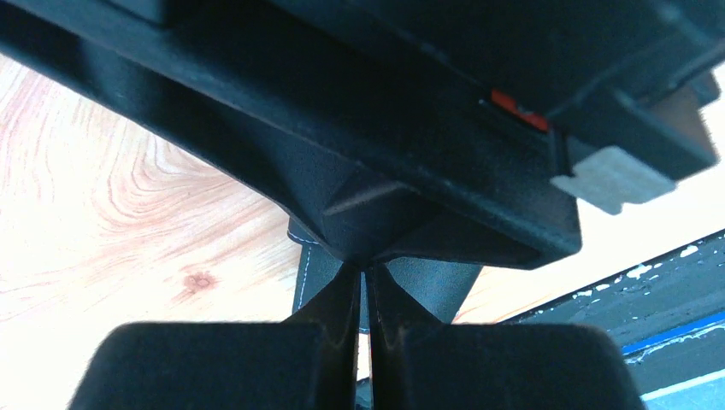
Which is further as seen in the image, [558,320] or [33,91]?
[558,320]

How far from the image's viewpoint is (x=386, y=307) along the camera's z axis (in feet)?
0.288

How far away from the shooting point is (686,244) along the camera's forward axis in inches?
6.88

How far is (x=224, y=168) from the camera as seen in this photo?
0.217ft

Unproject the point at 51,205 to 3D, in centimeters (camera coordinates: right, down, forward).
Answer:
(-13.1, -0.1, 15.0)

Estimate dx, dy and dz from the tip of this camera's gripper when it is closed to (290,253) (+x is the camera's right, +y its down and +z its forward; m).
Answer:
(-0.035, 0.002, 0.020)

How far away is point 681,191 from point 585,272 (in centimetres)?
5.4

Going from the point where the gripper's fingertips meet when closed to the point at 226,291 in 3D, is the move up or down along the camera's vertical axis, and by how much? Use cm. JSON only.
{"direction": "down", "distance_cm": 2.3}

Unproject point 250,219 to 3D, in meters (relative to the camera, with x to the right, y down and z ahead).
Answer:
(-0.051, 0.005, 0.158)

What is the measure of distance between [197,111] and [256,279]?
0.429ft

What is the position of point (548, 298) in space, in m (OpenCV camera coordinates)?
(0.094, 0.047, 0.193)

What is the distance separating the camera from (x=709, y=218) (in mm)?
166

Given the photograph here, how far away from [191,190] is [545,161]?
0.455ft

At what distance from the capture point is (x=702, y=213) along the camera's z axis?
16.4 cm

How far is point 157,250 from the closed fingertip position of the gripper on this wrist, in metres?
0.096

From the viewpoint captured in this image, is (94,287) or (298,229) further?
(94,287)

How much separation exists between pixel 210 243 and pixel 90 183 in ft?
0.169

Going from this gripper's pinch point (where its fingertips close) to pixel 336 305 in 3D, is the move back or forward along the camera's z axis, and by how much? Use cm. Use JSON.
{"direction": "back", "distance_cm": 6.1}

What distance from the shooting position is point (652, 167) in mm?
32

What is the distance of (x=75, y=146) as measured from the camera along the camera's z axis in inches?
5.36

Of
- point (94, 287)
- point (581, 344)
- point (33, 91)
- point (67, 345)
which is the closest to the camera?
point (581, 344)

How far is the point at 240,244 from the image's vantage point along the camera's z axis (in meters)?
0.166

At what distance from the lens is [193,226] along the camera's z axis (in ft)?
0.521

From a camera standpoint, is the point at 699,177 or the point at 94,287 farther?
the point at 94,287

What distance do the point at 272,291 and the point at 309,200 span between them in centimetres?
11.3

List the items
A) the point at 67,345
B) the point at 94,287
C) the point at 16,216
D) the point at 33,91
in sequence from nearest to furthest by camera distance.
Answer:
1. the point at 33,91
2. the point at 16,216
3. the point at 94,287
4. the point at 67,345

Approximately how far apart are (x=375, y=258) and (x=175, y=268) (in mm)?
117
